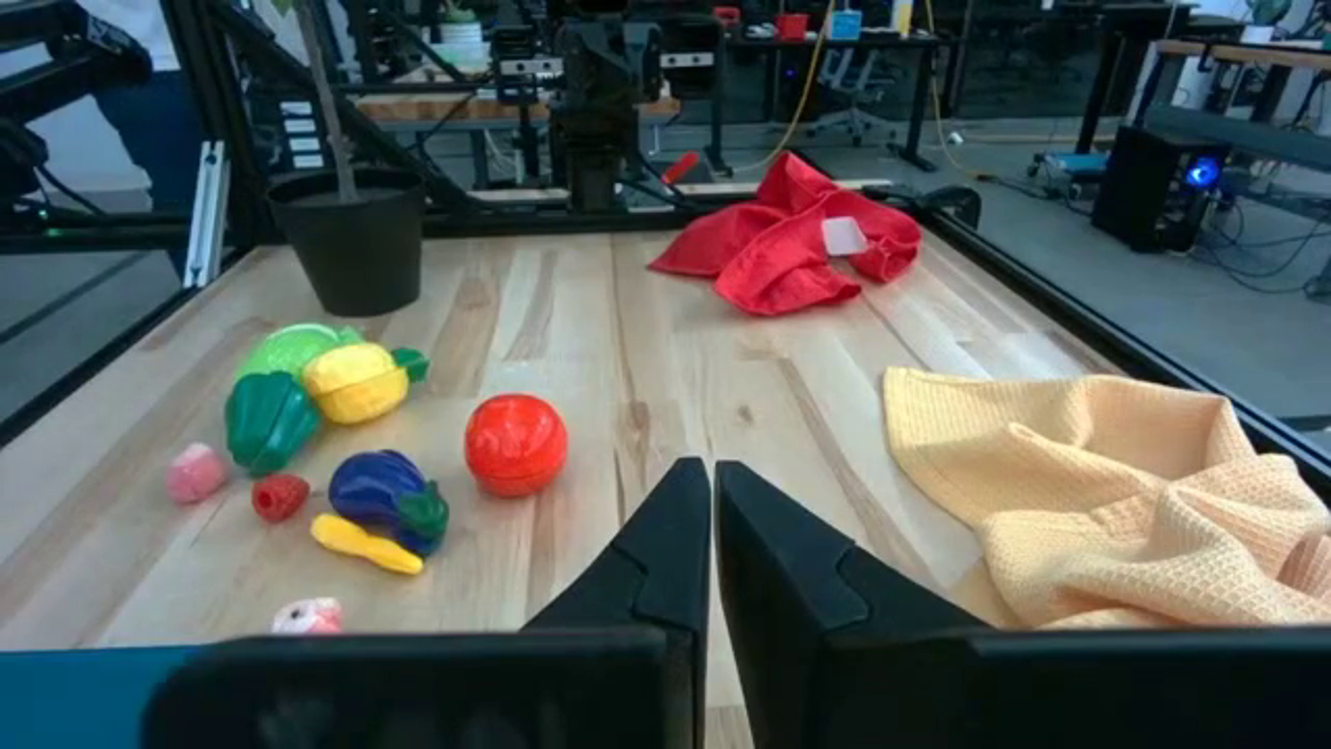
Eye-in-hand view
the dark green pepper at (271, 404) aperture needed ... 2 in
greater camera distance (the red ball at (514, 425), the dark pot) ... The dark pot
